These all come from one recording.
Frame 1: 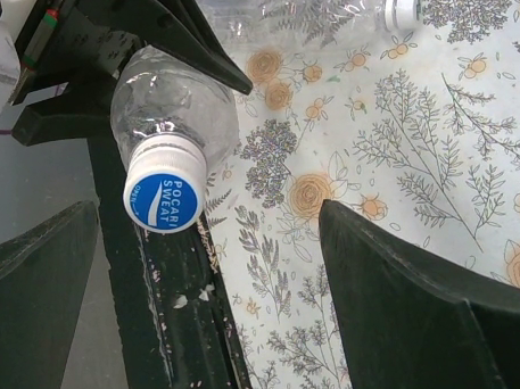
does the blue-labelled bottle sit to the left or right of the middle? left
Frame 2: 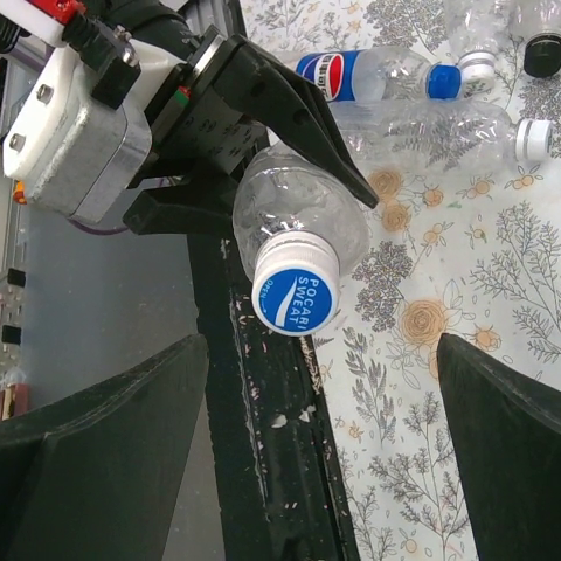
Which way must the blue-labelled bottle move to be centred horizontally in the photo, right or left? left
